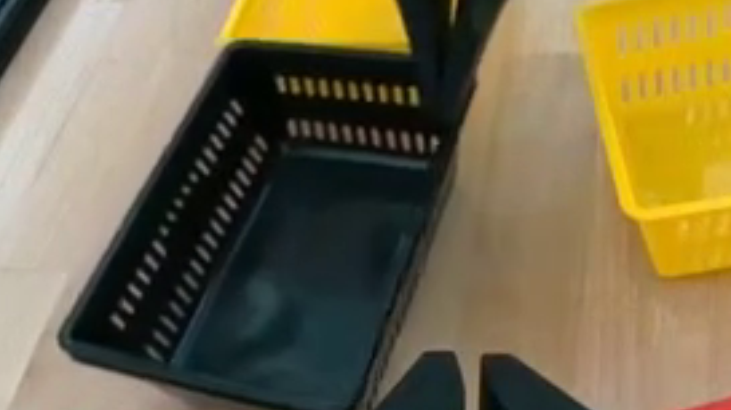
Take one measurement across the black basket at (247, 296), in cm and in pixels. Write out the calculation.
True span ~ 11.6 cm
Opposite edges: (151, 175), (417, 274)
Apparent span = sqrt((417 - 151)**2 + (274 - 175)**2) = 284 px
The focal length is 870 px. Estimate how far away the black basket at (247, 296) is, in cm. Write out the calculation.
Distance = focal length * true span / apparent span = 870 * 11.6 / 284 = 35.5 cm
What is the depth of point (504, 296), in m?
0.346
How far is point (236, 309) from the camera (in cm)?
37.1
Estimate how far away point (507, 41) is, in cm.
42.9
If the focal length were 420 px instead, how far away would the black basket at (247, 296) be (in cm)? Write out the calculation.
Distance = focal length * true span / apparent span = 420 * 11.6 / 284 = 17.2 cm
